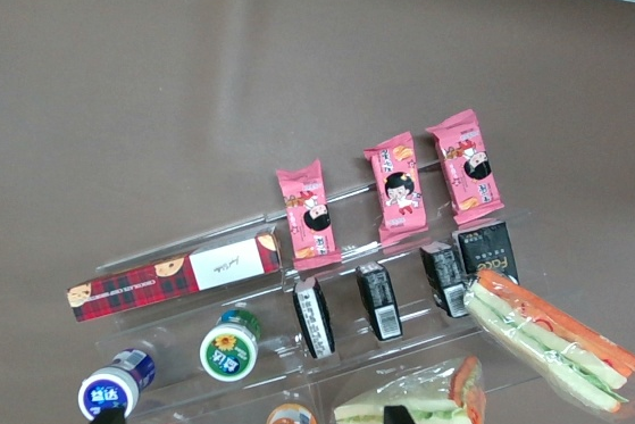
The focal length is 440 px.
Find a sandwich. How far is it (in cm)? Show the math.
Pixel: (581, 362)
Edge pixels: (534, 367), (566, 314)
Size in the image = √((566 - 534)² + (367 - 314)²) = 62 px
Physical size ≈ 5.3 cm
Depth = focal length · physical size / size in the image = 440 · 5.3 / 62 = 37.6 cm
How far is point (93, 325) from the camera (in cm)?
59.6
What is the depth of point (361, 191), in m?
0.567
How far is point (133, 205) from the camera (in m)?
0.580
